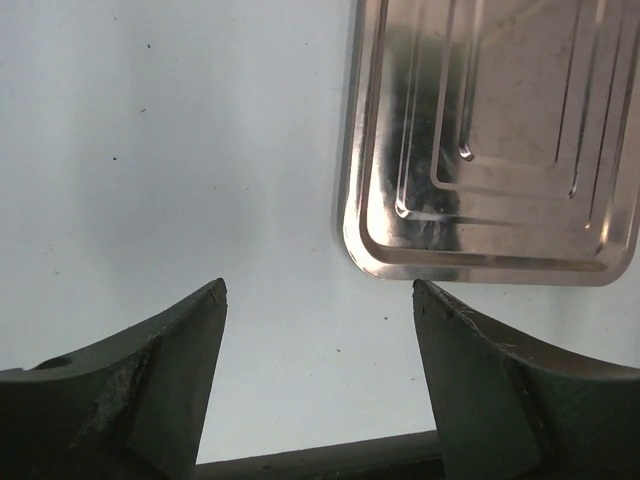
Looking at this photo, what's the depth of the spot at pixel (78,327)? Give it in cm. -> 21.3 cm
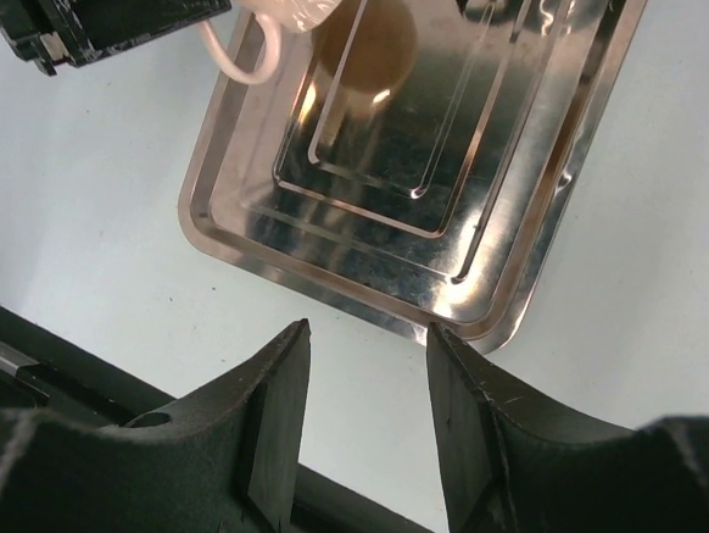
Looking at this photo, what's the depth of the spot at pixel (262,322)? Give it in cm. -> 34.5 cm
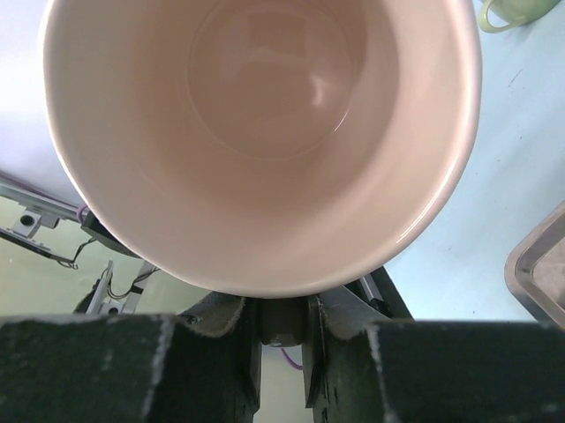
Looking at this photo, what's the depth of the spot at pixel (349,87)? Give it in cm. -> 13.5 cm
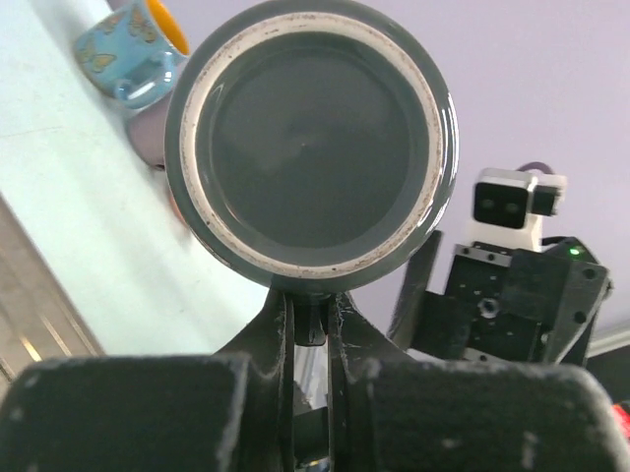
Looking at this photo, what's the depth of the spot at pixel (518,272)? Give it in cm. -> 28.1 cm
